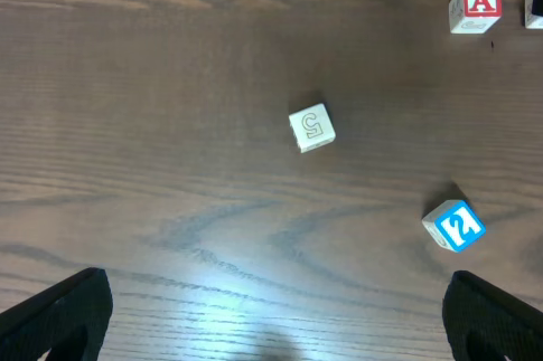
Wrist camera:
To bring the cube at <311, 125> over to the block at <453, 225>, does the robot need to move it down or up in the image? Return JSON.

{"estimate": "down"}

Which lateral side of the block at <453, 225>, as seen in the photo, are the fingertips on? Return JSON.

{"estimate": "left"}

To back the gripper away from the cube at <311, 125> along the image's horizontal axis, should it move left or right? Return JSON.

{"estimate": "left"}

